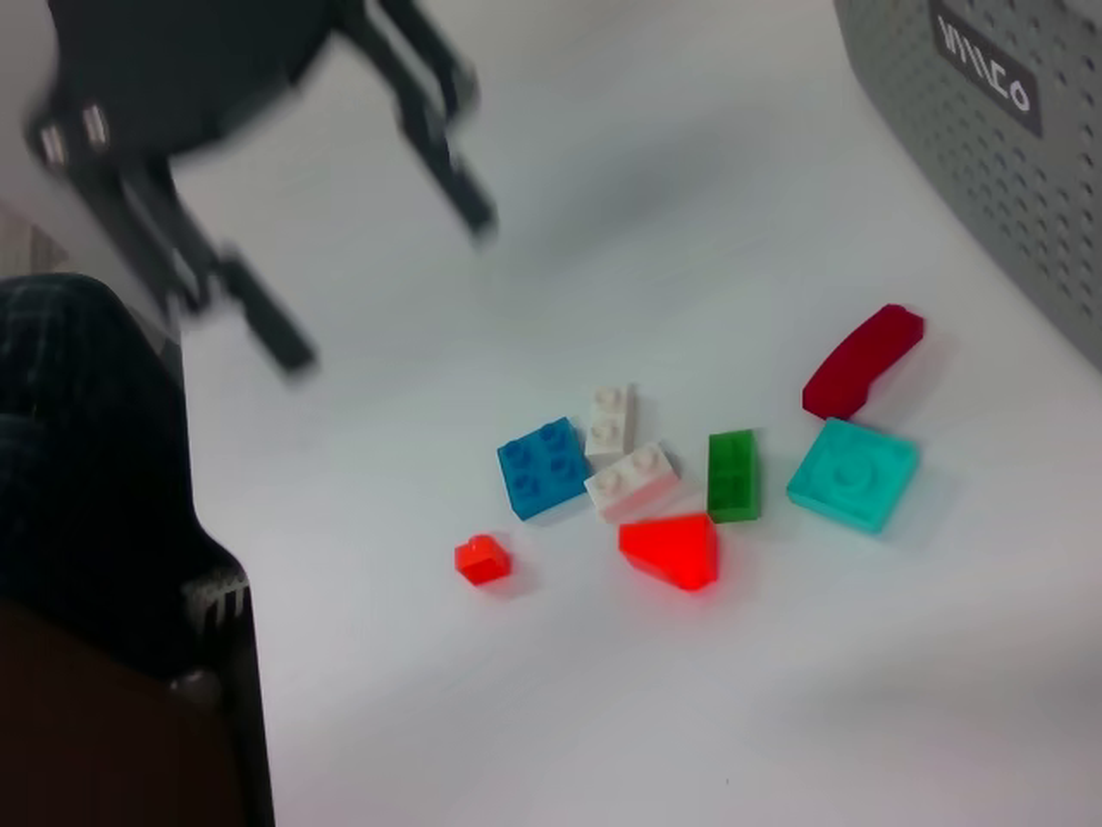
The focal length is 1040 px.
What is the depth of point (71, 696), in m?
1.040
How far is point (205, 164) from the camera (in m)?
0.639
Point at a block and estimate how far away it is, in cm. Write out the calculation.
Location: (670, 547)
Edge pixels: (622, 553), (718, 553)
Apparent span = 718 - 622 = 96 px
Actual span ≈ 3.3 cm
Depth = focal length * actual span / apparent span = 1040 * 3.3 / 96 = 35.8 cm
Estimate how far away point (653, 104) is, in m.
0.499
